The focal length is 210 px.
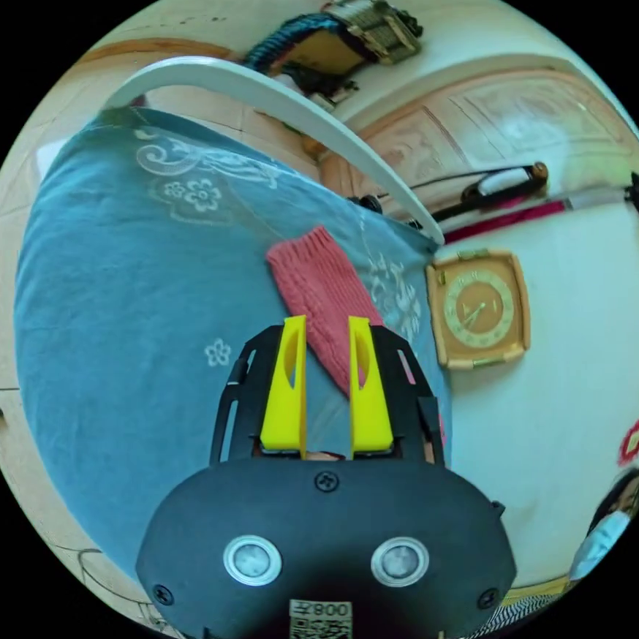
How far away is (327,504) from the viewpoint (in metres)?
0.040

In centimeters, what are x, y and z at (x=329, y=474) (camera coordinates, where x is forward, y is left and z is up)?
(4.8, -0.3, -4.4)

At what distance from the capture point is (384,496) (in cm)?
4.1

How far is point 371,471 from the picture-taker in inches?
1.87

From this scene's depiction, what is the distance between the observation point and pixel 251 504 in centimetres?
3.9

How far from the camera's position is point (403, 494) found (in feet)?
0.133

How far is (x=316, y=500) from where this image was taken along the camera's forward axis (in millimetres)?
41

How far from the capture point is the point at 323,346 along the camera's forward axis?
1.000ft

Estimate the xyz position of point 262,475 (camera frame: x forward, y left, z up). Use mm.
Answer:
(47, 17, -44)

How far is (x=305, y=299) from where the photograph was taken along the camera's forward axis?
0.298 metres

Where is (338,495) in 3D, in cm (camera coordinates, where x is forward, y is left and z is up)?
(4.2, -0.5, -4.7)

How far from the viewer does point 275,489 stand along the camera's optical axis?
0.044 meters
